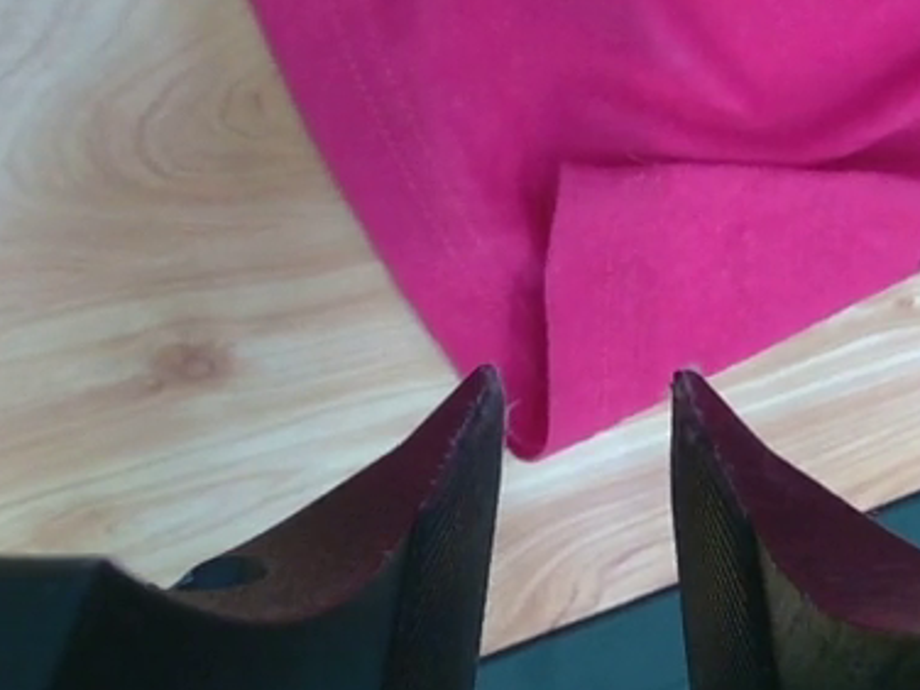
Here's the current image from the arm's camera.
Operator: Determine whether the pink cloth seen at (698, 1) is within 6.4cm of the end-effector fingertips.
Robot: No.
